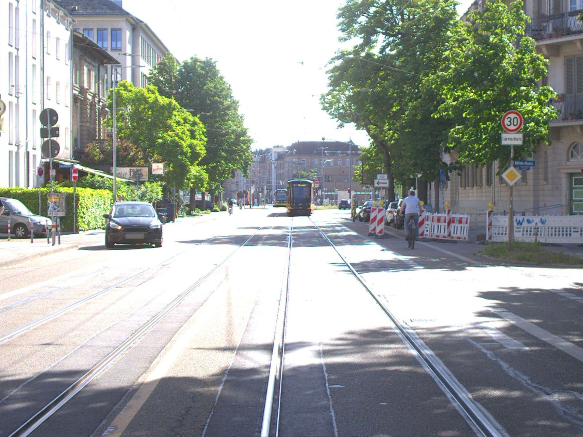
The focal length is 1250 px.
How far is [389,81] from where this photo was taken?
57.1 m

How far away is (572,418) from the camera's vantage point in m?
8.84

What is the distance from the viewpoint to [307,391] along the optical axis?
1011 centimetres

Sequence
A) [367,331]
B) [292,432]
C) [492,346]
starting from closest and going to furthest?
[292,432], [492,346], [367,331]

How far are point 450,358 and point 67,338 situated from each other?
4372 mm

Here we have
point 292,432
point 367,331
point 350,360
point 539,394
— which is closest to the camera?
point 292,432

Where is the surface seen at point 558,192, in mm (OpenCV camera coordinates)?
(11109, -1096, 51706)

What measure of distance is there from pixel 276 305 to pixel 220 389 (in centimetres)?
787

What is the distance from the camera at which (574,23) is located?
49823mm

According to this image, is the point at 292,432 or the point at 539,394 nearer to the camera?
the point at 292,432

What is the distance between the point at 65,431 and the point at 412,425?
7.61ft

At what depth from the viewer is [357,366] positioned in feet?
37.7

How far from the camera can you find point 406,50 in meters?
61.3

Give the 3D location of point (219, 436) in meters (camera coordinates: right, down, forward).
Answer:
(-0.47, 1.42, 8.21)

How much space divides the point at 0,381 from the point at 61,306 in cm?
744

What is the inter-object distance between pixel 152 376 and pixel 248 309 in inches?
263

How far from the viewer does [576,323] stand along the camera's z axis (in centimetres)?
1590

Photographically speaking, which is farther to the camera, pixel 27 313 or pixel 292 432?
pixel 27 313

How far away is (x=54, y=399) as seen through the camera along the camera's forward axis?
9.68 m

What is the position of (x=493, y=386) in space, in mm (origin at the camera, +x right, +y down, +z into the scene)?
(1671, 1379, 10303)

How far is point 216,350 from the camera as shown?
1271cm

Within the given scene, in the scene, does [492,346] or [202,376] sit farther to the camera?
[492,346]

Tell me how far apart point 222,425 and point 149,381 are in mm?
2120
